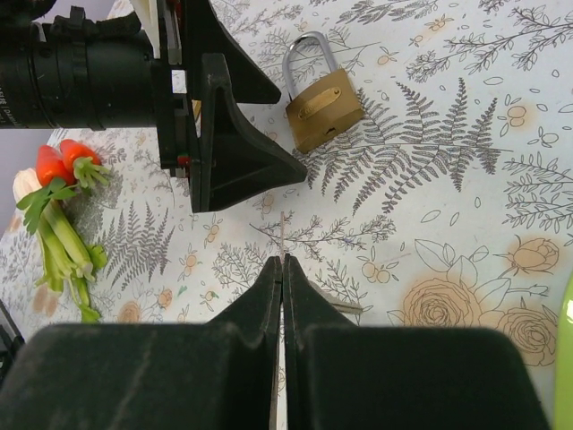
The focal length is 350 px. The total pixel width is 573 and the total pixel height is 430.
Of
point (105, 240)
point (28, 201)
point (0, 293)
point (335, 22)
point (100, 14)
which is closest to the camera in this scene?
point (335, 22)

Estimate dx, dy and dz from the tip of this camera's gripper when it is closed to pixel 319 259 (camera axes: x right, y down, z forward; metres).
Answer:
(0.024, 0.009, 0.095)

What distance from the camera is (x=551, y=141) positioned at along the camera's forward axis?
185 mm

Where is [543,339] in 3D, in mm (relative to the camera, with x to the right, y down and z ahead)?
(120, 57, 163)

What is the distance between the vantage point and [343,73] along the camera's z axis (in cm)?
26.6

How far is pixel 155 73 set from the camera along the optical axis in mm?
177

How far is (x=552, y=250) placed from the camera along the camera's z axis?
0.17 meters

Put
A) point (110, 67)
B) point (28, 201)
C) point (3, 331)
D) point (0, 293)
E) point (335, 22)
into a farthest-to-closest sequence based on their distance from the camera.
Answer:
1. point (0, 293)
2. point (3, 331)
3. point (28, 201)
4. point (335, 22)
5. point (110, 67)

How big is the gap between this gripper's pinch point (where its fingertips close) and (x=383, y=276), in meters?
0.09

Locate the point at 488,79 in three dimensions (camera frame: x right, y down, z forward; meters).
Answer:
(0.125, -0.086, 0.215)

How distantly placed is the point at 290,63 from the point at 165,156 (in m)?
0.17

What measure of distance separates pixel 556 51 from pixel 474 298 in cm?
14.8

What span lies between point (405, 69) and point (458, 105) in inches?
2.07

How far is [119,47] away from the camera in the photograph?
0.615 feet

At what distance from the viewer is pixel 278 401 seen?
3.68 inches

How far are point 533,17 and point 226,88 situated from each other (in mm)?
194

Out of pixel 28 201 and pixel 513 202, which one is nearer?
pixel 513 202

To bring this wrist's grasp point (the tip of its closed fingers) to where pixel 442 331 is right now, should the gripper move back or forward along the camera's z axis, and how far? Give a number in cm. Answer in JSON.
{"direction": "back", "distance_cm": 11.5}

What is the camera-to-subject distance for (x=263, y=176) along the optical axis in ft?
0.78

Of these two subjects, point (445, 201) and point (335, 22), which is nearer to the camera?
point (445, 201)

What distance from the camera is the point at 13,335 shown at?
1.583 ft

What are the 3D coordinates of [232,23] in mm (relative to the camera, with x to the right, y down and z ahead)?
(-63, -226, 405)

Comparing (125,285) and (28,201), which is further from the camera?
(28,201)

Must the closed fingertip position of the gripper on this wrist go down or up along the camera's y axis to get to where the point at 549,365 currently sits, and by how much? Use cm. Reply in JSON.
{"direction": "down", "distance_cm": 4.8}

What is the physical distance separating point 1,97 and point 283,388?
197mm

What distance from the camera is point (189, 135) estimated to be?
0.20 metres

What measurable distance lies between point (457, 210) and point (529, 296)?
0.06 m
